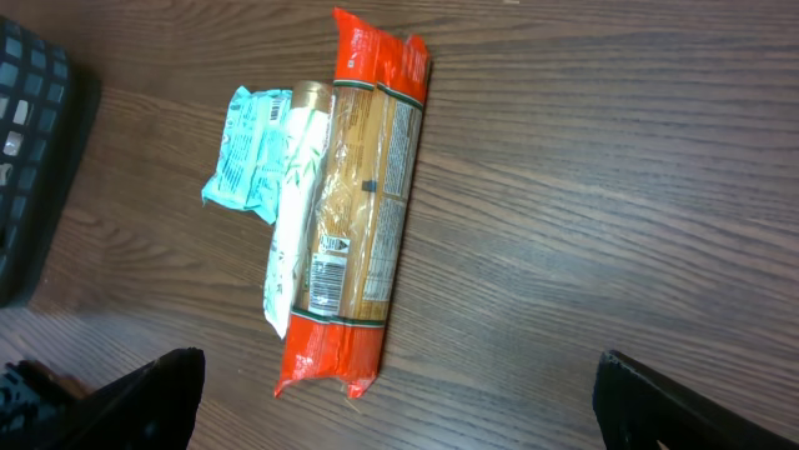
width of the barcode at pixel <328, 266> in scene: 2.4 cm.
the barcode at pixel <328, 266> major axis length: 4.3 cm.
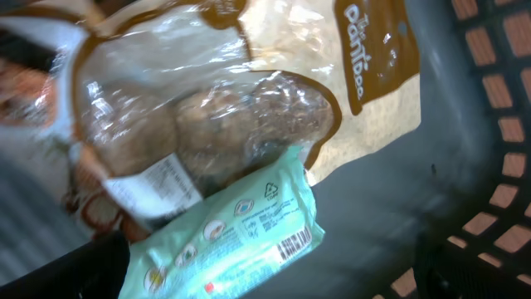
width of the white label at pixel <155, 193> in scene: 3.7 cm.
